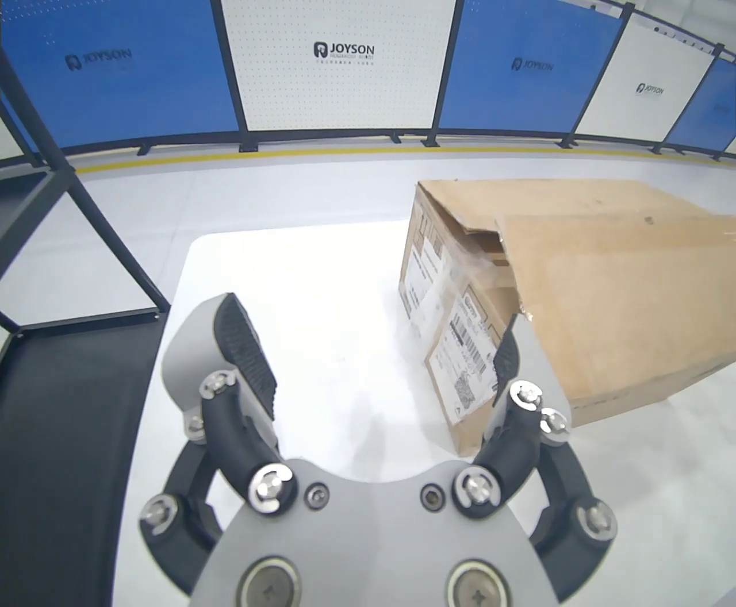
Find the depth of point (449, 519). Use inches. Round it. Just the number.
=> 2
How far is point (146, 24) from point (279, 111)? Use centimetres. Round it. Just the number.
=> 87
